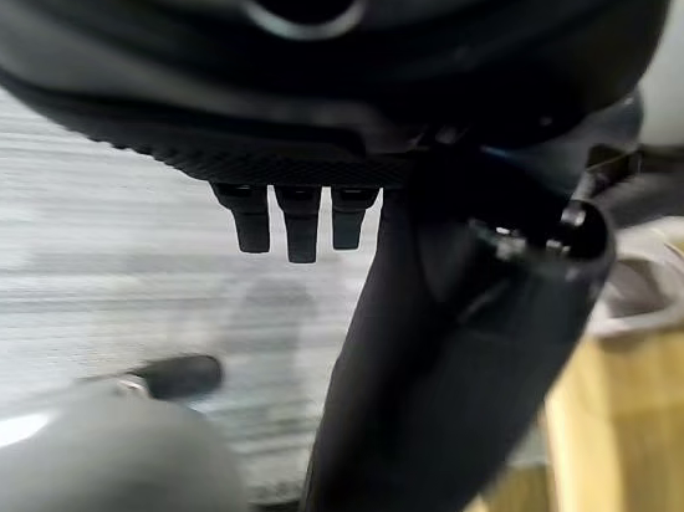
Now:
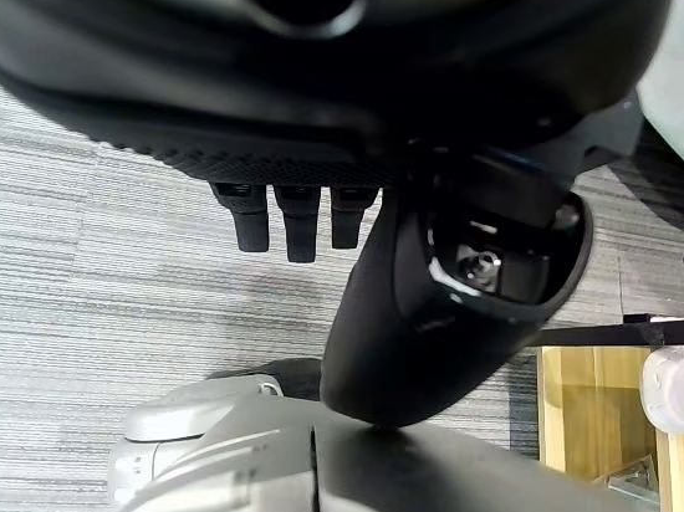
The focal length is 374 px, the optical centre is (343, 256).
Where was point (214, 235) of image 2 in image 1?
[107, 222]
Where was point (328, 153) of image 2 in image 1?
on the gripper
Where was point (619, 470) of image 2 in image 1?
hidden
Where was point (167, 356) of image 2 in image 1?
[63, 352]
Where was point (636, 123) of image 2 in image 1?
on the gripper
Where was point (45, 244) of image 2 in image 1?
out of view
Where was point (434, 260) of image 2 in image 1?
moved
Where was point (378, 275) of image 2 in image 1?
on the gripper
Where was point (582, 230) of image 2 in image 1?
on the gripper
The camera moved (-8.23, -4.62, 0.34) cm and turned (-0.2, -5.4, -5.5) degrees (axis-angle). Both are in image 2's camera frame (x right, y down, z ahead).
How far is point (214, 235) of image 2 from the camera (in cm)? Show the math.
Match in image 1: (107, 222)
Lens distortion: small
Without the rotation = (107, 222) rotated by (0.2, 5.4, 5.5) degrees = (158, 203)
Disparity in x = 158 - 214 = -56 px
Pixels from centre = 158 - 343 = -185 px
Depth = (focal length * move right - pixels from centre * move ahead) / disparity = (374 * (-8.23) - (-185) * 0.34) / (-56) = (-3078.02 - (-62.9)) / (-56) = -3015.12 / (-56) = 53.8 cm
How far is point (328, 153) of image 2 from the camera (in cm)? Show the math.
Match in image 1: it moves with the camera, so can't triangulate
Estimated depth ≈ 6.1 cm
